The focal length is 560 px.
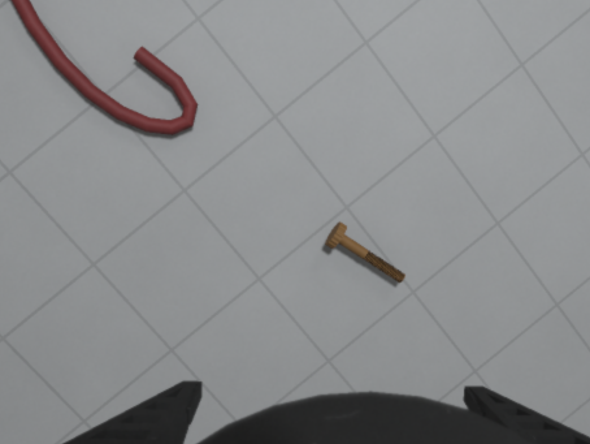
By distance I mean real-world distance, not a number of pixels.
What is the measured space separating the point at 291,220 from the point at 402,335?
2.94 inches

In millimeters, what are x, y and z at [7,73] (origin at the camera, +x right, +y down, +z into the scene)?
(-117, -60, 235)

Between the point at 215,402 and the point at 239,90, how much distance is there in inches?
5.50

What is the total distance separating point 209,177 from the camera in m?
0.24

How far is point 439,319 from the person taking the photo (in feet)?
0.85

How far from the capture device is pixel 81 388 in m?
0.25

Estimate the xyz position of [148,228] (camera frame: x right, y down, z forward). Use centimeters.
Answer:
(-6.3, 0.3, 24.5)

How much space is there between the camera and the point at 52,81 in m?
0.24

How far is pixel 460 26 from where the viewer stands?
0.25 metres

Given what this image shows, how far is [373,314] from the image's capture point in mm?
257

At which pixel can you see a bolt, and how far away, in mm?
(361, 251), 245 mm

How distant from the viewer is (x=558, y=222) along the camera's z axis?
0.26 metres

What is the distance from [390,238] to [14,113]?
0.549 feet

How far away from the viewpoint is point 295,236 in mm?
250
